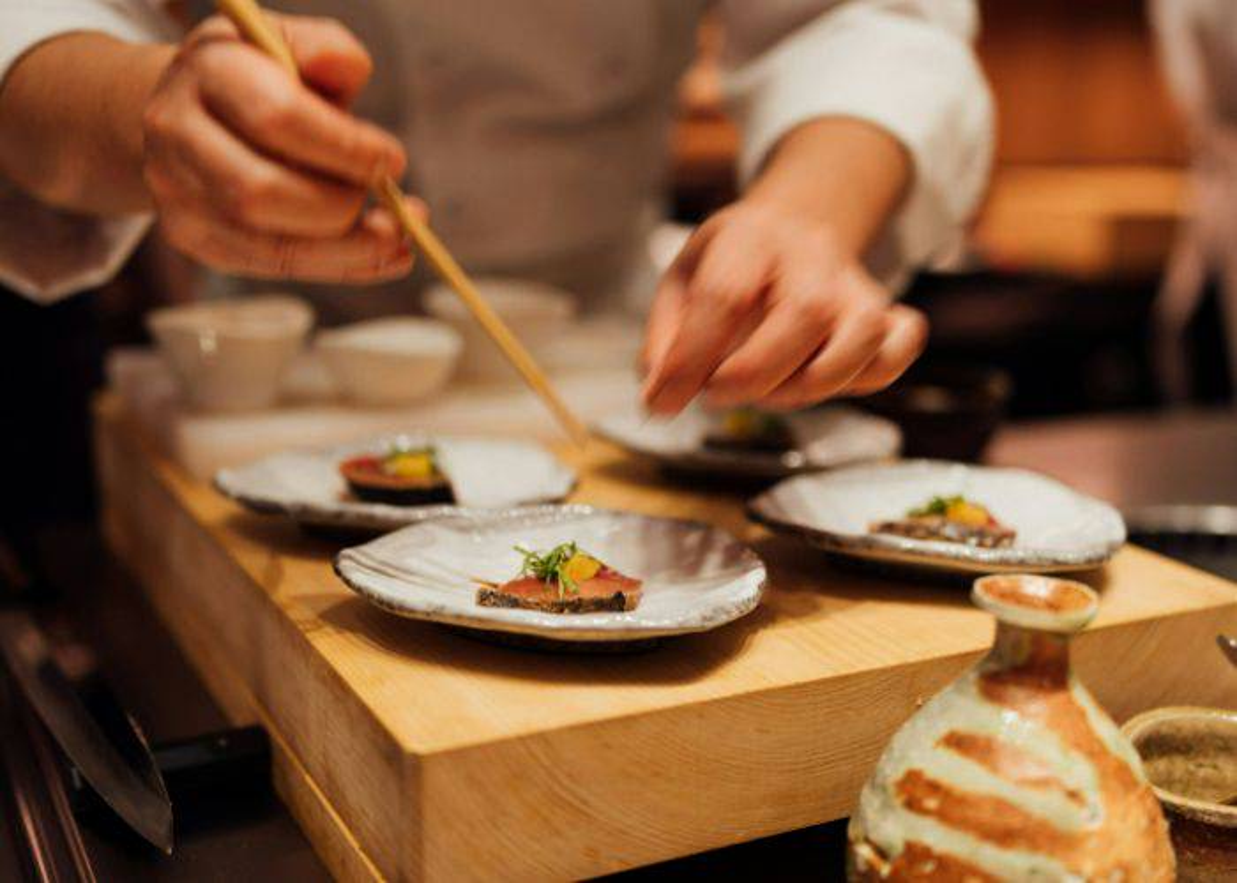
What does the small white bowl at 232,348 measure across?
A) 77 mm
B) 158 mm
A

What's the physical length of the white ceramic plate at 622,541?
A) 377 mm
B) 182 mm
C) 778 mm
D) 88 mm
B

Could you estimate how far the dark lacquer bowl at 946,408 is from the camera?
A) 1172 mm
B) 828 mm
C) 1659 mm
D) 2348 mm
A

